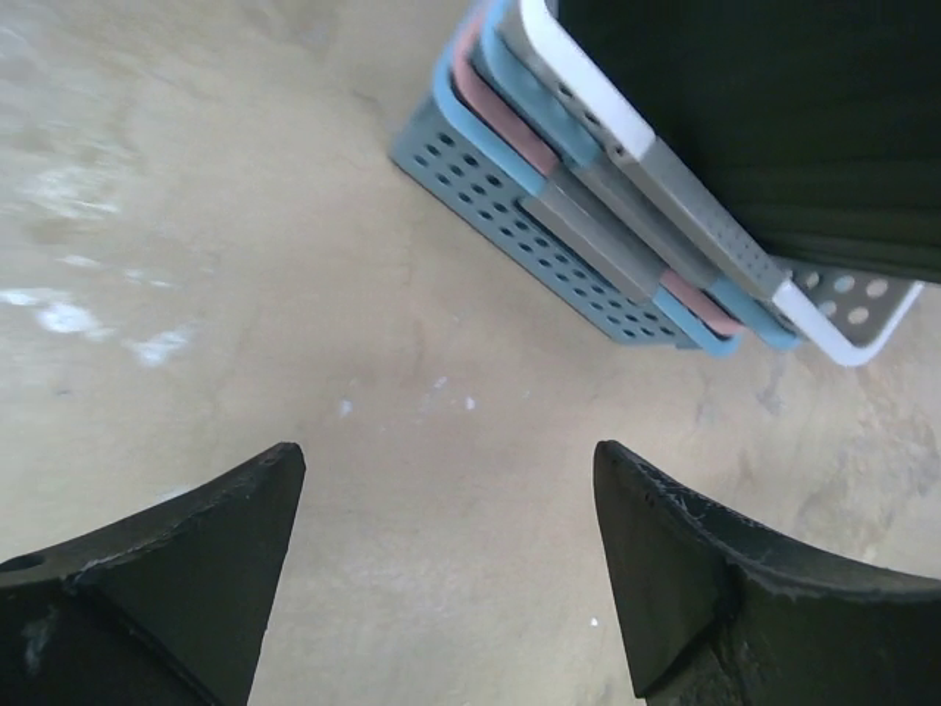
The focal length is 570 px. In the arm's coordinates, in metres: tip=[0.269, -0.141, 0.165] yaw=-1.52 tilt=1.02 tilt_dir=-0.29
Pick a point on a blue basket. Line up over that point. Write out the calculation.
Blue basket: pixel (505, 72)
Going straight down, the gripper lands at: (310, 435)
Error right in the image ≈ 0.036 m
Error up in the image ≈ 0.131 m
Image right, in the arm's axes = (cos(yaw), sin(yaw)) = (cos(-1.52), sin(-1.52)) = (0.051, -0.999)
Image up, in the arm's axes = (-sin(yaw), cos(yaw)) = (0.999, 0.051)
Move = error right · image right + error up · image up = 0.036 · (0.051, -0.999) + 0.131 · (0.999, 0.051) = (0.133, -0.029) m
Target = tip + move = (0.269, -0.141) + (0.133, -0.029) = (0.402, -0.170) m
Distance to move = √(0.133² + (-0.029)²) = 0.136 m
Lined up already (within 0.02 m)? 0.136 ≥ 0.02, so no
